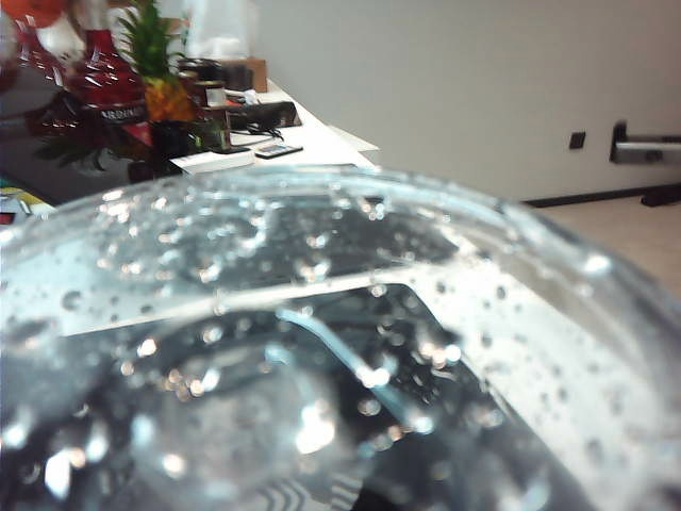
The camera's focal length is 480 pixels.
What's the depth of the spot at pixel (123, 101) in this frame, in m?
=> Around 0.588 meters.
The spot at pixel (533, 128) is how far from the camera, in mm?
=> Around 2505 millimeters.
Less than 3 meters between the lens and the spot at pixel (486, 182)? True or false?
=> True.
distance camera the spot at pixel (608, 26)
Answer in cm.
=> Around 239.0 centimeters.
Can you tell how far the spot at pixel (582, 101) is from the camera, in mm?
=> Around 2546 millimeters.
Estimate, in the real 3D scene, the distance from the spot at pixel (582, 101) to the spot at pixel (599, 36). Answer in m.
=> Around 0.313 meters.
